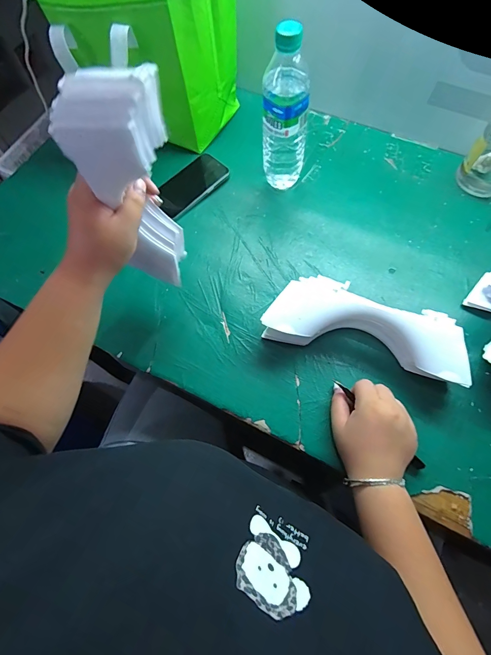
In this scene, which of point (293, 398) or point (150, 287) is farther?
point (150, 287)

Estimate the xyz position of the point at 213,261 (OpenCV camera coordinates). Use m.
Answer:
(-0.051, -0.107, 0.541)

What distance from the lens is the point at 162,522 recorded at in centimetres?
22.0

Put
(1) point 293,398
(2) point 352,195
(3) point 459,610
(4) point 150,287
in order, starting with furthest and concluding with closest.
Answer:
(2) point 352,195 > (4) point 150,287 > (1) point 293,398 > (3) point 459,610

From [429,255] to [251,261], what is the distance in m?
0.285

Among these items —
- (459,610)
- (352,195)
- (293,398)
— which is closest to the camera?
(459,610)

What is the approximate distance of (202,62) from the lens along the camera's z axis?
0.528 meters

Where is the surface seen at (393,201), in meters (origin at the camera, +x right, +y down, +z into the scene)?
(0.257, -0.218, 0.580)

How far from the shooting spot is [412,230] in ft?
1.830

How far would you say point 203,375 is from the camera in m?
0.471

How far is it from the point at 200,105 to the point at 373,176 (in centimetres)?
32.9

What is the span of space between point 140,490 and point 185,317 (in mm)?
301

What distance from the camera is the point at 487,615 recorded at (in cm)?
94.8

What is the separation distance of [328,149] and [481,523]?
626mm

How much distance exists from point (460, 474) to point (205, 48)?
704 mm

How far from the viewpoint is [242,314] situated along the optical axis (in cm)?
50.5

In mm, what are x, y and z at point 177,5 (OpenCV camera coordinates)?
(-93, -437, 455)

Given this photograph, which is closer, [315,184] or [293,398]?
[293,398]

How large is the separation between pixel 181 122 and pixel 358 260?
39.2cm

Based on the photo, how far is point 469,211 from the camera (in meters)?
0.572

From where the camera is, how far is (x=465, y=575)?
991mm

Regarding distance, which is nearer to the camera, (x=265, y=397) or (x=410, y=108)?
(x=265, y=397)

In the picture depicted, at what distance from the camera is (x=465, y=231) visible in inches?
21.85
